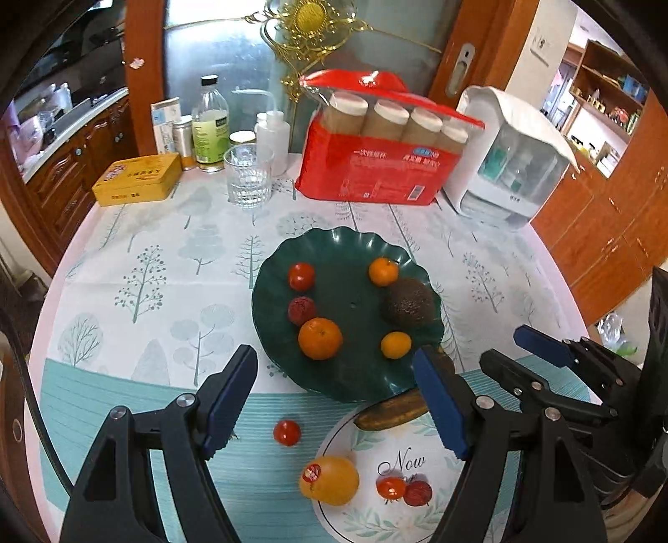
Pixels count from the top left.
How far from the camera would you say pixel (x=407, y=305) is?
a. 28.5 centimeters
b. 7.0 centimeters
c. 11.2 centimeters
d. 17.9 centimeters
a

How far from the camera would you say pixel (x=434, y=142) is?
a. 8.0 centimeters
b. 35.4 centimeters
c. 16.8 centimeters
b

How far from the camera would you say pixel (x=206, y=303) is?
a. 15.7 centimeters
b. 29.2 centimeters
b

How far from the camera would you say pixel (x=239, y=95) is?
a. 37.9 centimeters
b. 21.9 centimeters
a

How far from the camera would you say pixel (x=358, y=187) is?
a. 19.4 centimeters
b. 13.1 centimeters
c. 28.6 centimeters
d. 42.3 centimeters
d

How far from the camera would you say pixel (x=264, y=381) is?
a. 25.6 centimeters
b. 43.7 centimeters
a

